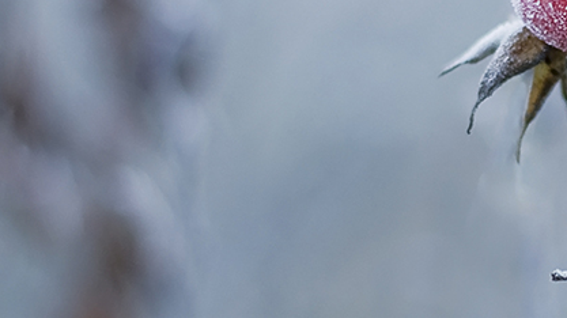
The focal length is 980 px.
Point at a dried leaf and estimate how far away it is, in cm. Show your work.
Pixel: (544, 86)
Edges: (516, 159), (560, 50)
Size in pixels = sqrt((560 - 516)^2 + (159 - 50)^2) = 118 px
Physical size ≈ 2.3 cm
Distance from the camera = focal length * physical size / size in pixels = 980 * 2.3 / 118 = 19.1 cm
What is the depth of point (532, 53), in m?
0.183
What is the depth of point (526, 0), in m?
0.177
